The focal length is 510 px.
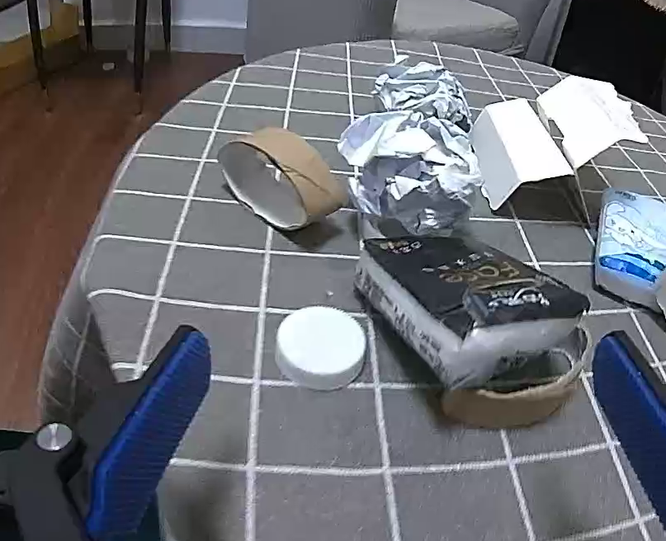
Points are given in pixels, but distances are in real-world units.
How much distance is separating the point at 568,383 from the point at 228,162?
17.3 cm

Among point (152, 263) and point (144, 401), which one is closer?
point (144, 401)

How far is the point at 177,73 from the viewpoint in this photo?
1.473 meters

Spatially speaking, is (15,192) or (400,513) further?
(15,192)

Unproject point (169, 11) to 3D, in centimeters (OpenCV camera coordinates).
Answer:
(-56.3, -81.8, 144.9)

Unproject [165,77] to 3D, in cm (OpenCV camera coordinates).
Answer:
(-53.9, -58.0, 144.3)

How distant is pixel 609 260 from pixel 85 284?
228 mm

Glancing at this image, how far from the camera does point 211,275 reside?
201mm

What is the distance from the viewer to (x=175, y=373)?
0.332ft

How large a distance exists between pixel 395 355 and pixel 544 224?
0.399ft

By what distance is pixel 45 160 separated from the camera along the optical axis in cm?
109.1

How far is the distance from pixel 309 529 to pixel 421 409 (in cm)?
5.7

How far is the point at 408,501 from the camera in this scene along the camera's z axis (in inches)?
5.57

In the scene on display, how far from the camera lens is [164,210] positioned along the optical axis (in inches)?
8.86

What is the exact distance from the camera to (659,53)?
137.6cm

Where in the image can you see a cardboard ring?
[284,179]

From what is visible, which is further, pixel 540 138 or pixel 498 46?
pixel 498 46

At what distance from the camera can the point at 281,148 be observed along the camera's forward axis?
205mm
